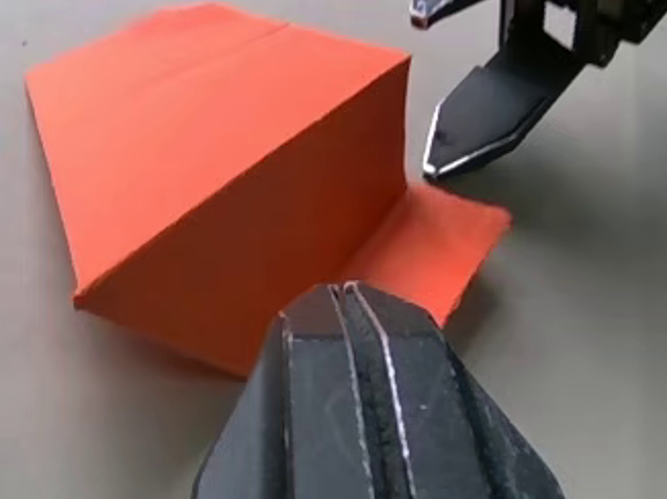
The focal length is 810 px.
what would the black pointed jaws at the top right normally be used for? they're normally used for gripping and picking things up.
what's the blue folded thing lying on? the folded thing is actually orange-red, not blue, and it's lying on a plain grey surface.
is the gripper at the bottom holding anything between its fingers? no, its fingers look closed with nothing between them, though it's hard to tell if they're touching the folded piece behind them.
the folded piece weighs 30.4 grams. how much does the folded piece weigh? 30.4 grams
Tell me the distance from the viewpoint to the orange wedge at pixel (x=217, y=189). Give it in centimetres. 14.5
